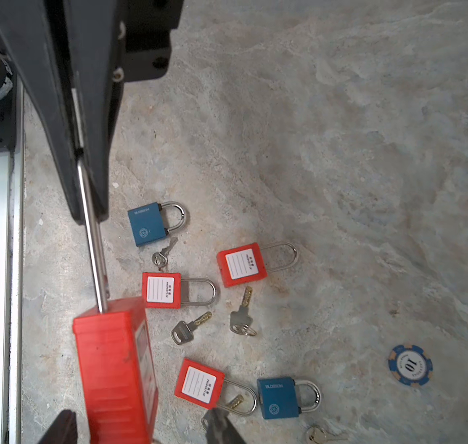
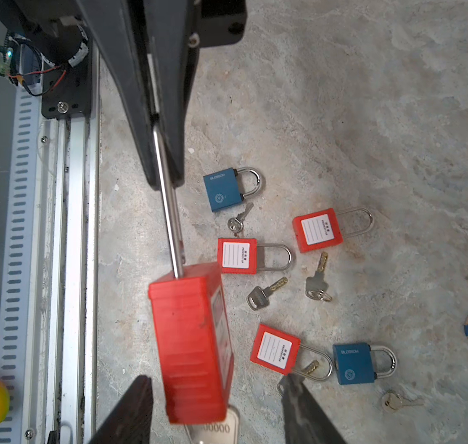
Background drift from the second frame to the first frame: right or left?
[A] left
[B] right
[A] left
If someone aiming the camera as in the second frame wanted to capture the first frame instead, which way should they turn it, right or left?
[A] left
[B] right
[B] right
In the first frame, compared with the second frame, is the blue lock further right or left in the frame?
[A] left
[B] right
[A] left
